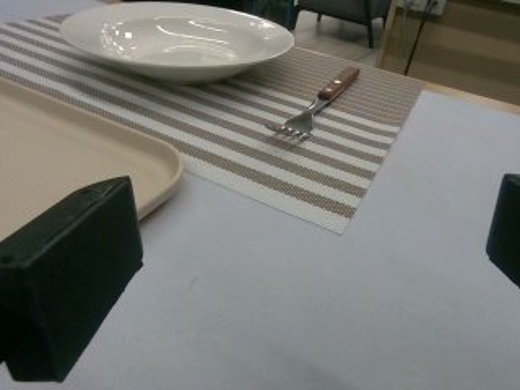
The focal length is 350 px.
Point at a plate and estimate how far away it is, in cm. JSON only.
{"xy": [187, 44], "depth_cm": 39.2}
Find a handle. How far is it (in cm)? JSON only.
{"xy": [348, 75], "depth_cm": 36.9}
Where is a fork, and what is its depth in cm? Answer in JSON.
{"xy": [298, 127], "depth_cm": 28.2}
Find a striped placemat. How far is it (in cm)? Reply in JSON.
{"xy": [309, 176], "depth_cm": 23.2}
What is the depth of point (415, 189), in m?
0.234
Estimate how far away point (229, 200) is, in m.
0.205
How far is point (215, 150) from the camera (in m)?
0.244
